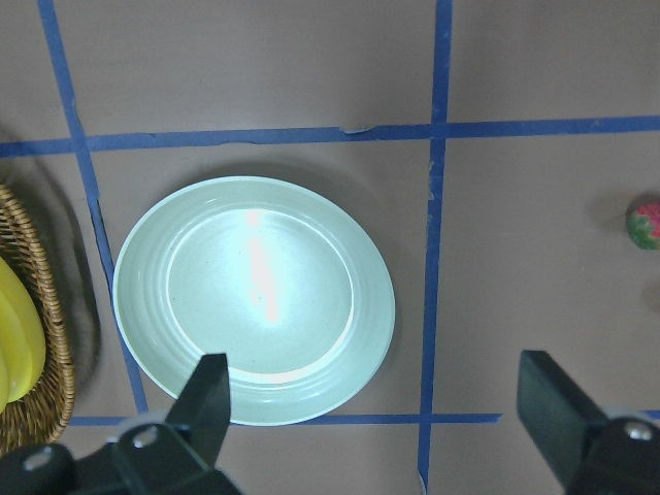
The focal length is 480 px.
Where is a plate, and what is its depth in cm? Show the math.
Position in the image: (251, 268)
Edge pixels: (123, 243), (385, 354)
Apparent size = sqrt((385 - 123)^2 + (354 - 243)^2) = 285 px
Actual size: about 19.5 cm
Depth = focal length * actual size / apparent size = 480 * 19.5 / 285 = 32.8 cm
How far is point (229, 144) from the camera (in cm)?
31.7
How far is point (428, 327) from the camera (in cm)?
36.6
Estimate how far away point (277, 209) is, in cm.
32.3
